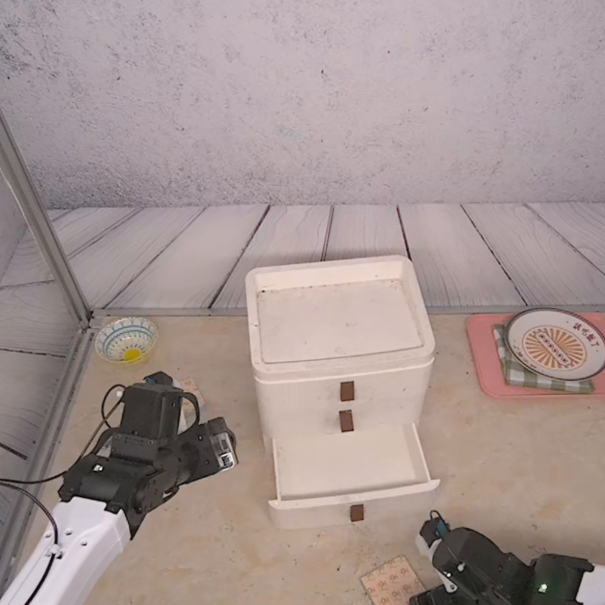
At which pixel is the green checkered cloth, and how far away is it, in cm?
(515, 372), 110.5 cm
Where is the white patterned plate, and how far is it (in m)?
(553, 343), 1.160 m
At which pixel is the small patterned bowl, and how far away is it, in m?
(127, 340), 1.172 m
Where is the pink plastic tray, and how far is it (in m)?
(486, 366), 1.132 m
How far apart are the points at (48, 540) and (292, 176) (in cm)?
75.3
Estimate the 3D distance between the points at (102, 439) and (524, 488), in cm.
69.5
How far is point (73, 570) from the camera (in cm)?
47.9
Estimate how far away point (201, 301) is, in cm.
126.6
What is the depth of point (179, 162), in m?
1.017
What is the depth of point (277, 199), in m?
1.077
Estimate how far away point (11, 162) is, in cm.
98.1
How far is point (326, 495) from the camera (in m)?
0.882
